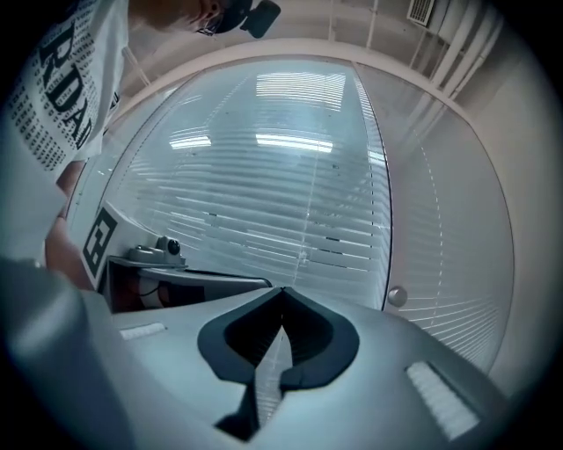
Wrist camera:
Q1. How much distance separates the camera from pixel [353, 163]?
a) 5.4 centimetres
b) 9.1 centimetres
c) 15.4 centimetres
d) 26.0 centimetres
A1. d

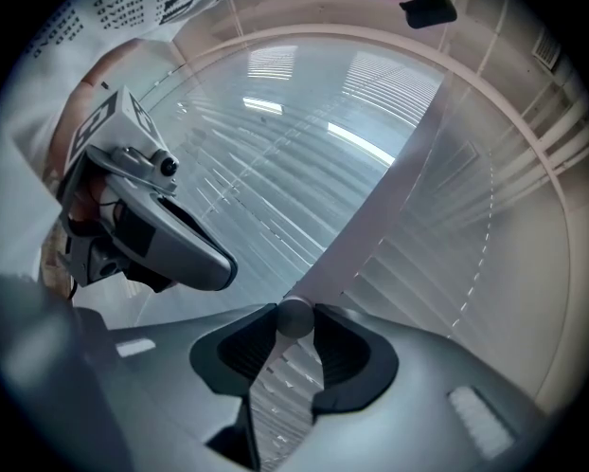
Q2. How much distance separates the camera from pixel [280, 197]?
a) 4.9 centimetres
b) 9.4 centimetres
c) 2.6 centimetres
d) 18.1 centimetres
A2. d

